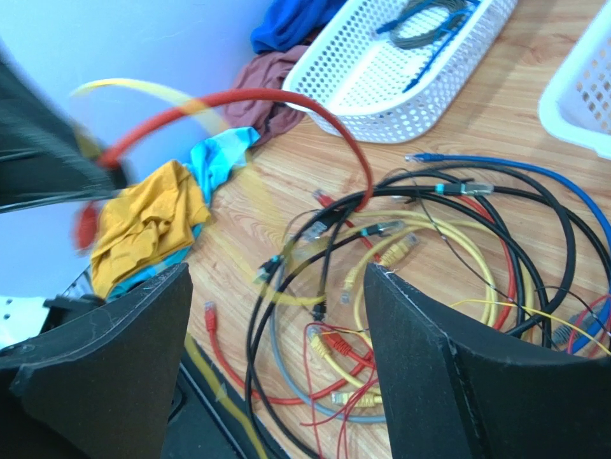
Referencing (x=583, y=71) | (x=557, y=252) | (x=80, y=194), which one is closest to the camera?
(x=80, y=194)

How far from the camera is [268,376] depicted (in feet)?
1.452

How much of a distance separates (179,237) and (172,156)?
23.4cm

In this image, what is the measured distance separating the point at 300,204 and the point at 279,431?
0.289m

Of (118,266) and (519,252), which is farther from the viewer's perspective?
(118,266)

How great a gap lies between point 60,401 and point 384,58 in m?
0.694

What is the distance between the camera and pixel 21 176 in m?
0.177

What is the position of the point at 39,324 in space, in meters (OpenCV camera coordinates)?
(-0.280, 0.100, 0.411)

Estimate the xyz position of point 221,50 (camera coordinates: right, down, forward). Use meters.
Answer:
(-0.160, -0.337, 0.760)

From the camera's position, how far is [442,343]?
0.080 meters

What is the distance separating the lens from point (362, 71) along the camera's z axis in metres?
0.672

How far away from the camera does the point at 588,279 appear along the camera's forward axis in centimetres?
35.5

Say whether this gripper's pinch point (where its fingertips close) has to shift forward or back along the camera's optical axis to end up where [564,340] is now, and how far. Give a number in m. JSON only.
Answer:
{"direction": "forward", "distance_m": 0.183}

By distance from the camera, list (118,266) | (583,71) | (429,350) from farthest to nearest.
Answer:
1. (118,266)
2. (583,71)
3. (429,350)

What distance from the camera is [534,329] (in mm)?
345

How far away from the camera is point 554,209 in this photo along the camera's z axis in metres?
0.384

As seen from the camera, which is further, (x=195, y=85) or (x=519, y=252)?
(x=195, y=85)

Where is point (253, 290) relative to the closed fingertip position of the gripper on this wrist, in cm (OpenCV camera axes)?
(-5.6, 6.1, 37.4)

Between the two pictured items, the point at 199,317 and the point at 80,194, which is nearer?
the point at 80,194

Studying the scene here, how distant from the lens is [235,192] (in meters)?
0.664

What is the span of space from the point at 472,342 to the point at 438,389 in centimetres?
1.1

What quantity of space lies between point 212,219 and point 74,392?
23.52 inches

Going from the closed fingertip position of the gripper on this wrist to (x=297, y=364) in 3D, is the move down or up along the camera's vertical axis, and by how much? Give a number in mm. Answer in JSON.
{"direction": "down", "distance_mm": 126}

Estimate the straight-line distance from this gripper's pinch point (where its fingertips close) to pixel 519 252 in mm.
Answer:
301

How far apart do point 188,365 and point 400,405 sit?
0.455m

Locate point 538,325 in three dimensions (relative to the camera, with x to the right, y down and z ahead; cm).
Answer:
(18.5, 7.7, 34.0)

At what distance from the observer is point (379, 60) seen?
66.8 centimetres
